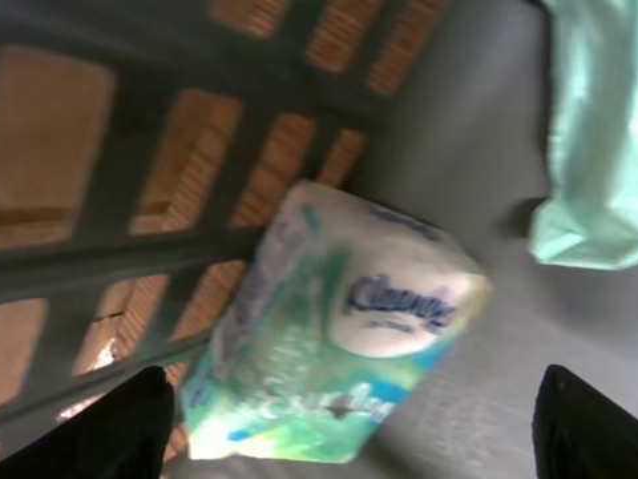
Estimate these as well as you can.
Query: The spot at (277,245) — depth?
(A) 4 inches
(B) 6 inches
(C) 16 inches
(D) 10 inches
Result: (A)
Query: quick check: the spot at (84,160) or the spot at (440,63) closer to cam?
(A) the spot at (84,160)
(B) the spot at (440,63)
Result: (A)
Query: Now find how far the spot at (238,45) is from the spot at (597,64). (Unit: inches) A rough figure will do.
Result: 3 inches
